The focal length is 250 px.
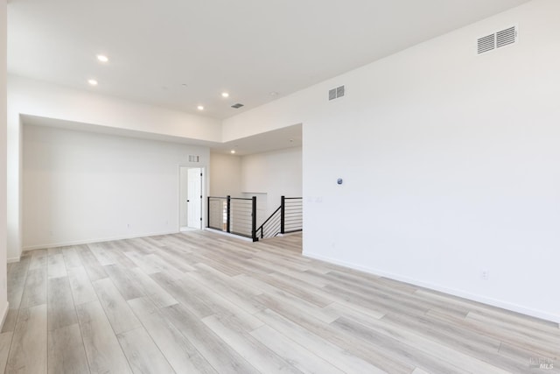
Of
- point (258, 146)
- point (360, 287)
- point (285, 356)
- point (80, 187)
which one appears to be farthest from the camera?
point (258, 146)

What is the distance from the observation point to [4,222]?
8.40 feet

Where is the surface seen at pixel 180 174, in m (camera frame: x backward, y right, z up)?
(-8.23, -3.27, 0.40)

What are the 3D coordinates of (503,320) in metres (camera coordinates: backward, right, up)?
(-2.59, 2.32, -1.38)

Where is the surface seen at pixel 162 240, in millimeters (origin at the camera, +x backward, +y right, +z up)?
(-6363, -2990, -1356)

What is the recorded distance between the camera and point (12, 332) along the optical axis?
2.31m

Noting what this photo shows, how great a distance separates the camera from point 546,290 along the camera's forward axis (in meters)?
2.61

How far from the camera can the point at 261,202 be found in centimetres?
973

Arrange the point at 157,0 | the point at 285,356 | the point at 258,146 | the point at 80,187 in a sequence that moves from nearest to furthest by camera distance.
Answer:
the point at 285,356, the point at 157,0, the point at 80,187, the point at 258,146

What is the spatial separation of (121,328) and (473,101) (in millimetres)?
4623

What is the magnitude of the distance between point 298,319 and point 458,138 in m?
2.91

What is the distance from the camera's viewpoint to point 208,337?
7.40ft

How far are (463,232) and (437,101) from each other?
1.74 meters

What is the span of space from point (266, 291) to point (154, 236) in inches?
192

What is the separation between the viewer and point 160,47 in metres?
3.58

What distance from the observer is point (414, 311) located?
2768 mm

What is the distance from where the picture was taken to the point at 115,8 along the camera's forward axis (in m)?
2.79

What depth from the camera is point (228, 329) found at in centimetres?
238

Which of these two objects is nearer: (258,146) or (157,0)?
(157,0)

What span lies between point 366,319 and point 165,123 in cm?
603

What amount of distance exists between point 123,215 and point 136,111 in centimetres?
268

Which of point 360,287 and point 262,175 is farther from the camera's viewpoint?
point 262,175

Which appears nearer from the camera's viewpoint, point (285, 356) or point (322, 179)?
point (285, 356)
